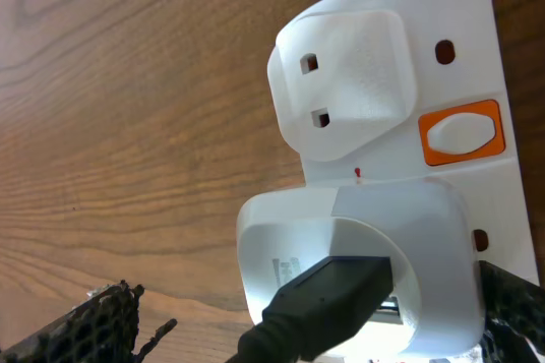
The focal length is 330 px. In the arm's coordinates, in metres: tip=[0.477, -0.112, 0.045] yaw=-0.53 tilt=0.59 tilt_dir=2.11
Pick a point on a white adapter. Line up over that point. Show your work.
White adapter: pixel (353, 249)
Where the gripper would land: (356, 244)
Offset right in the picture ≈ 0.019 m
Offset up in the picture ≈ 0.021 m
Picture right, in the arm's axes = (cos(yaw), sin(yaw)) = (cos(-0.53), sin(-0.53)) = (0.863, -0.506)
Picture up, in the arm's axes = (-sin(yaw), cos(yaw)) = (0.506, 0.863)
Move = offset right × picture right + offset up × picture up = 0.019 × (0.863, -0.506) + 0.021 × (0.506, 0.863) = (0.027, 0.009) m
Target = tip + move = (0.477, -0.112) + (0.027, 0.009) = (0.504, -0.103) m
Distance to move = √(0.027² + 0.009²) = 0.028 m
Lined up already (within 0.02 m)? 0.028 ≥ 0.02, so no
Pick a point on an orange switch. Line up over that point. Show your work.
Orange switch: pixel (463, 134)
Where the gripper would land: (356, 244)
Offset right in the picture ≈ 0.039 m
Offset up in the picture ≈ 0.047 m
Picture right, in the arm's axes = (cos(yaw), sin(yaw)) = (cos(-0.53), sin(-0.53)) = (0.863, -0.506)
Picture up, in the arm's axes = (-sin(yaw), cos(yaw)) = (0.506, 0.863)
Move = offset right × picture right + offset up × picture up = 0.039 × (0.863, -0.506) + 0.047 × (0.506, 0.863) = (0.057, 0.021) m
Target = tip + move = (0.477, -0.112) + (0.057, 0.021) = (0.534, -0.091) m
Distance to move = √(0.057² + 0.021²) = 0.061 m
Lined up already (within 0.02 m)? 0.061 ≥ 0.02, so no
